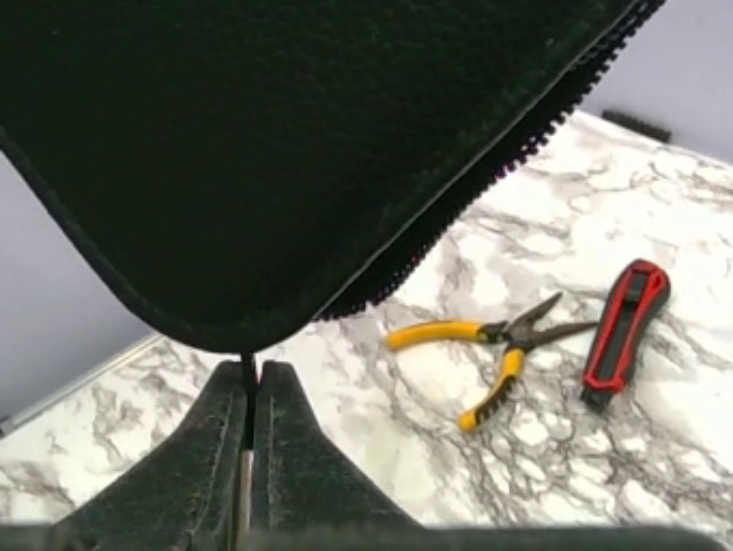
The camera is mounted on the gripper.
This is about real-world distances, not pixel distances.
1. how far apart the spot at (615, 22) and the spot at (157, 95)
Somewhere around 5.8cm.
2. Relative to the spot at (553, 496), how far back does the spot at (695, 321) sit?
9.6cm more distance.
3. Depth to the spot at (164, 487), please.
Around 8.8cm.
